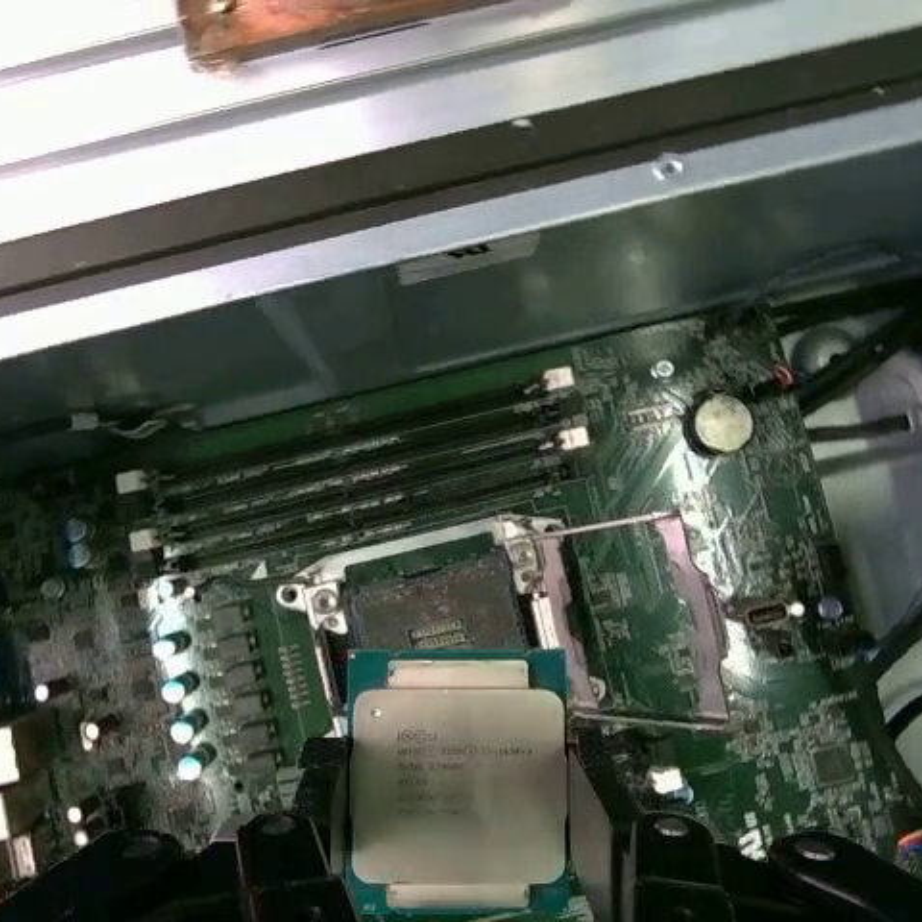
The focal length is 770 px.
toward the round battery, the camera-relative depth direction for the cpu: farther
The way the cpu must go, vertically in the frame, to land at the round battery is up.
The side of the image the round battery must move toward to reach the cpu is the left.
